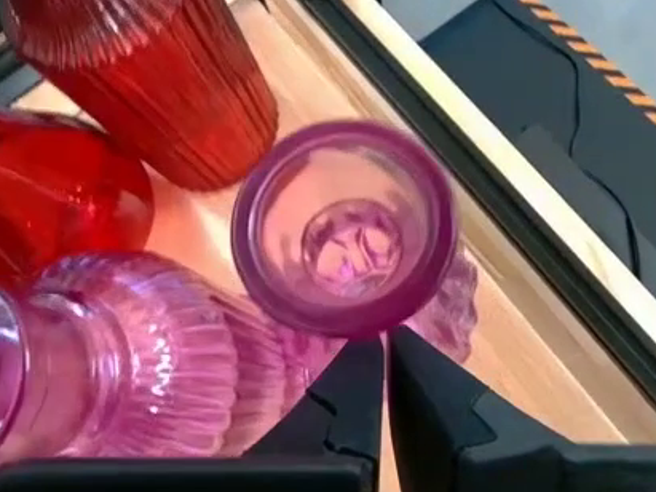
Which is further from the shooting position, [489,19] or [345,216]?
[489,19]

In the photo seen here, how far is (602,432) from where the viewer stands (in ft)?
0.555

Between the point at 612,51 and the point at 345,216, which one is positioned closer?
the point at 345,216

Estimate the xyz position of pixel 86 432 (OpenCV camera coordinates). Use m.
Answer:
(-0.040, 0.031, 0.085)

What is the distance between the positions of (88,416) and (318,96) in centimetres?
16.8

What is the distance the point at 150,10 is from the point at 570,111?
1.285 metres

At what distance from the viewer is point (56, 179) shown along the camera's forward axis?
0.170 m

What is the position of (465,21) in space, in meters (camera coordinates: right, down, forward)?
(0.355, -0.579, 1.345)

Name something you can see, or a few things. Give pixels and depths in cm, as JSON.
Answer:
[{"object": "vertically ribbed red vase", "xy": [139, 67], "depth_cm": 14.4}, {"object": "ribbed purple bottle", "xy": [53, 363], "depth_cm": 7.7}, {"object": "purple vase", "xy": [342, 229], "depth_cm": 11.7}]

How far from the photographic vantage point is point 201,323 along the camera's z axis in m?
0.107

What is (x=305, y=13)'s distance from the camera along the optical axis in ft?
1.338

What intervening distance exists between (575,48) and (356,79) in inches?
44.37

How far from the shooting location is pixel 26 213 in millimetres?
166

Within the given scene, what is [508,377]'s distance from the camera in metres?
0.176

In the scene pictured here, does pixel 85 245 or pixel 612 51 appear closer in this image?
pixel 85 245

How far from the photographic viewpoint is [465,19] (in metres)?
1.346

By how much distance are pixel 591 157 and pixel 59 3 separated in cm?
126.1

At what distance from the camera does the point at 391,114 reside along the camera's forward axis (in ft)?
1.209
